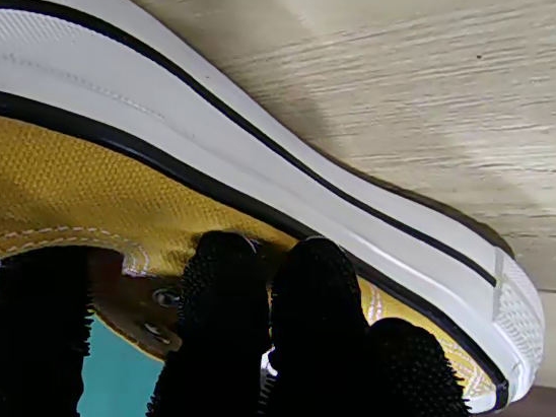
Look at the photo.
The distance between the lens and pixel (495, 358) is 17.5 cm.
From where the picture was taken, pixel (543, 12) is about 10.2 cm away.
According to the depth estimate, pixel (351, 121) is 13.9 cm from the camera.
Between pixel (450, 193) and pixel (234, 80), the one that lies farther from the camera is pixel (450, 193).
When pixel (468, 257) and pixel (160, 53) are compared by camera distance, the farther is pixel (468, 257).
